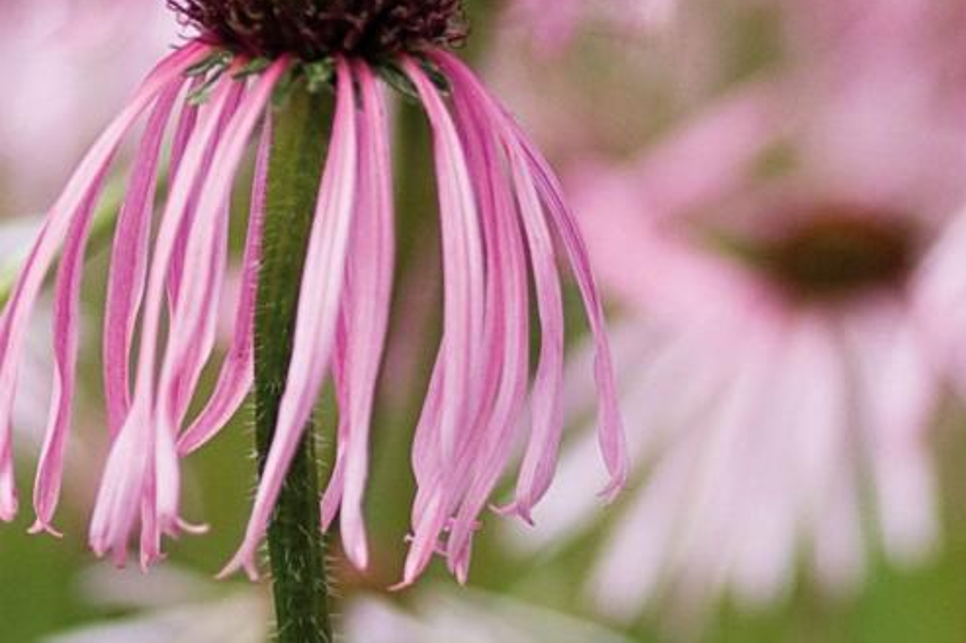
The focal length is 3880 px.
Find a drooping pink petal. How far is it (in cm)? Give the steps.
Location: (456, 333)
Opposite edges: (413, 59), (413, 579)
Apparent size = 579 - 59 = 520 px
Physical size ≈ 4.4 cm
Depth = focal length · physical size / apparent size = 3880 · 4.4 / 520 = 32.8 cm
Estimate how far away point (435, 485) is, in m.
0.33
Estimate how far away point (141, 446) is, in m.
0.32
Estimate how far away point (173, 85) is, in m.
0.35
